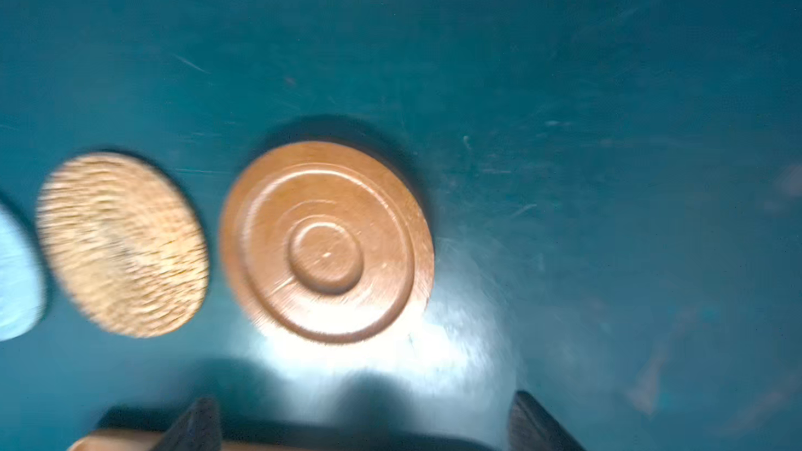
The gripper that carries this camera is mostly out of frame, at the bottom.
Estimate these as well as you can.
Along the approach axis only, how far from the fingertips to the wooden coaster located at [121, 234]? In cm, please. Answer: About 12.6 centimetres, forward only.
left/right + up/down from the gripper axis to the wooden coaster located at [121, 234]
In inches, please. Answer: Move 5.3 inches to the left and 0.9 inches down.
